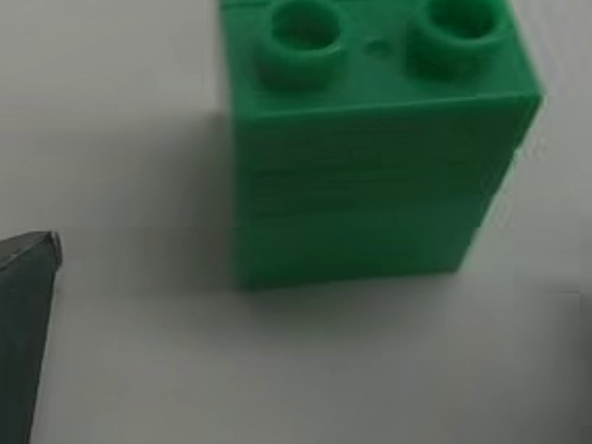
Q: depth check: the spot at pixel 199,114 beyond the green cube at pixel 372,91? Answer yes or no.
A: Yes
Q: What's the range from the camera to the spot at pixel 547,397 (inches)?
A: It's roughly 4.1 in from the lens.
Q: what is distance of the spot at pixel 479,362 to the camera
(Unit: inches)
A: I'd estimate 4.2 in.
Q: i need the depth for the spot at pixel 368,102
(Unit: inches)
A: 3.3 in or so.
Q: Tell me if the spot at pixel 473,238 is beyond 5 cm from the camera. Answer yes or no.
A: Yes
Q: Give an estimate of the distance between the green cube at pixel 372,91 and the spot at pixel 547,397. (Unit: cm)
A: They're about 4.7 cm apart.
